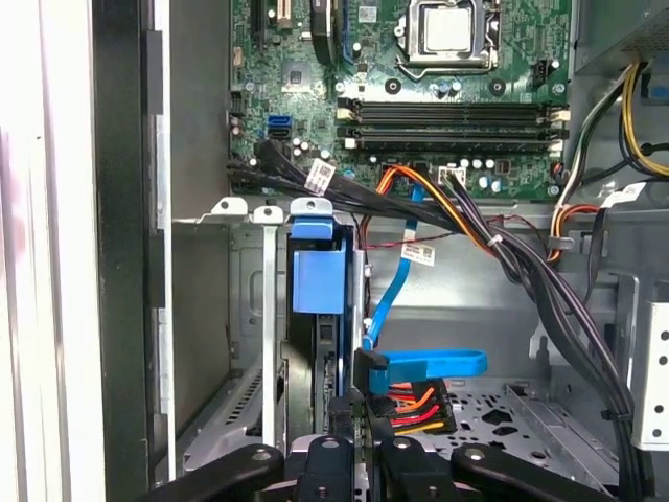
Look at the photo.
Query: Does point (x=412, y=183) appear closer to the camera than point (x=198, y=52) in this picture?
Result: No
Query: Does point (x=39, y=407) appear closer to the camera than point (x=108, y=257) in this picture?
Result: No
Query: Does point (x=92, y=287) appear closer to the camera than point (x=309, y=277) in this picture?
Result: No
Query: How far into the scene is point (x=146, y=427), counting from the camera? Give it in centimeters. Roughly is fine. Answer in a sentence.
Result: I'd say 17 centimetres.
